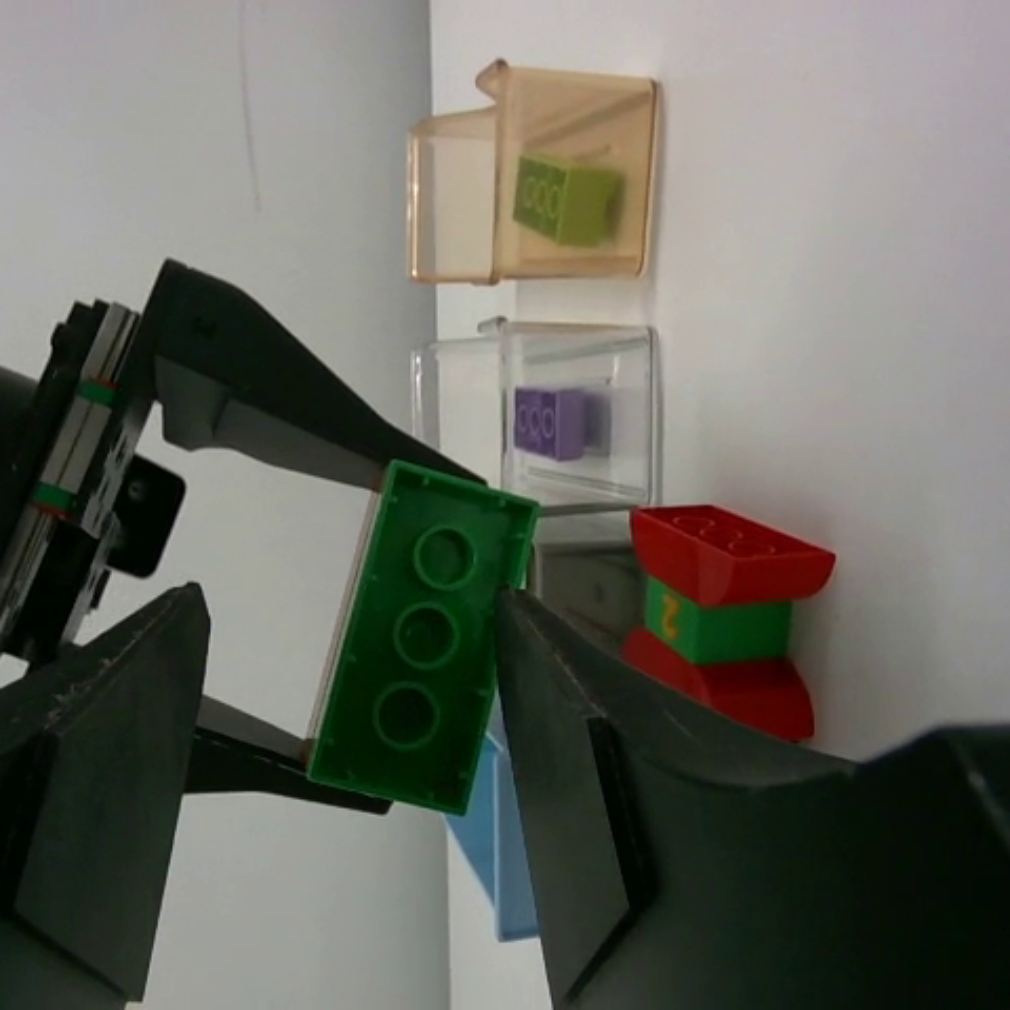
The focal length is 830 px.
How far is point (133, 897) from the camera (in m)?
0.110
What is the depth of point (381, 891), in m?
0.769
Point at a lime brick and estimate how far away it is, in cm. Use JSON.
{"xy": [567, 200], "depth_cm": 31.5}
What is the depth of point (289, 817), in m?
0.744
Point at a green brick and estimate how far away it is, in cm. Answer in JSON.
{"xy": [402, 714], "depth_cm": 16.2}
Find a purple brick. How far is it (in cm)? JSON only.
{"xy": [552, 415], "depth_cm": 37.3}
